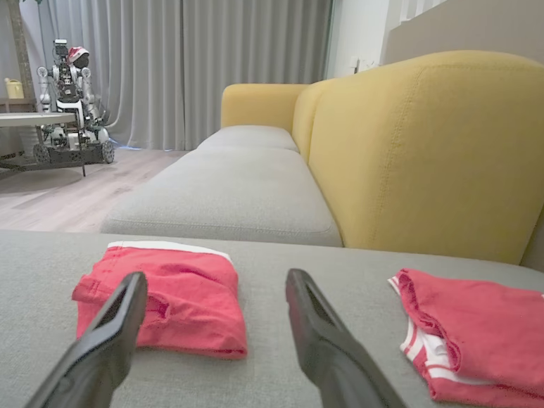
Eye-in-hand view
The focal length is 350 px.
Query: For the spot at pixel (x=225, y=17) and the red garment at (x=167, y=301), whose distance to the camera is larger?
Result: The spot at pixel (x=225, y=17) is the more distant one.
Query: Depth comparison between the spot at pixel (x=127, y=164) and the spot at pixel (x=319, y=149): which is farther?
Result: The spot at pixel (x=127, y=164) is the more distant one.
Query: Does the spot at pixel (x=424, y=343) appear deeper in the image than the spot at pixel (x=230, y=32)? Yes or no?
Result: no
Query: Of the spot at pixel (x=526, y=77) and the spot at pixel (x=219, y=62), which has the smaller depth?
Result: the spot at pixel (x=526, y=77)
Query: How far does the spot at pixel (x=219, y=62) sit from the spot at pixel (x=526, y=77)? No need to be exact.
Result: It's about 3.6 m.
